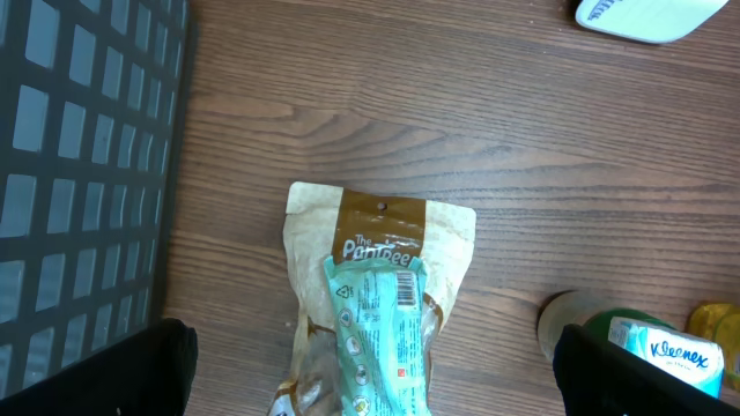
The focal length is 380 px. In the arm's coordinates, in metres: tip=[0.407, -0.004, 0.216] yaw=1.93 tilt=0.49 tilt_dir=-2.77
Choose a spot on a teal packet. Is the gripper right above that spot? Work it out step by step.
Teal packet: at (376, 288)
Spot straight below the gripper: (371, 263)
Error right in the image ≈ 0.005 m
Error up in the image ≈ -0.016 m
Image right, in the arm's axes = (cos(yaw), sin(yaw)) = (cos(1.93), sin(1.93)) = (-0.352, 0.936)
Image up, in the arm's axes = (-sin(yaw), cos(yaw)) = (-0.936, -0.352)
Move = error right × image right + error up × image up = 0.005 × (-0.352, 0.936) + (-0.016) × (-0.936, -0.352) = (0.013, 0.010) m
Goal = tip + move = (0.407, -0.004) + (0.013, 0.010) = (0.420, 0.006) m
Distance to move = √(0.013² + 0.010²) = 0.016 m
Lined up (within 0.02 m)? 0.016 < 0.02, so yes
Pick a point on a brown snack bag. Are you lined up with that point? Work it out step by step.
Brown snack bag: at (348, 224)
Spot straight below the gripper: (371, 263)
Error right in the image ≈ -0.017 m
Error up in the image ≈ 0.029 m
Image right, in the arm's axes = (cos(yaw), sin(yaw)) = (cos(1.93), sin(1.93)) = (-0.352, 0.936)
Image up, in the arm's axes = (-sin(yaw), cos(yaw)) = (-0.936, -0.352)
Move = error right × image right + error up × image up = -0.017 × (-0.352, 0.936) + 0.029 × (-0.936, -0.352) = (-0.021, -0.026) m
Goal = tip + move = (0.407, -0.004) + (-0.021, -0.026) = (0.386, -0.030) m
Distance to move = √((-0.021)² + (-0.026)²) = 0.033 m
Lined up (within 0.02 m)? 0.033 ≥ 0.02, so no
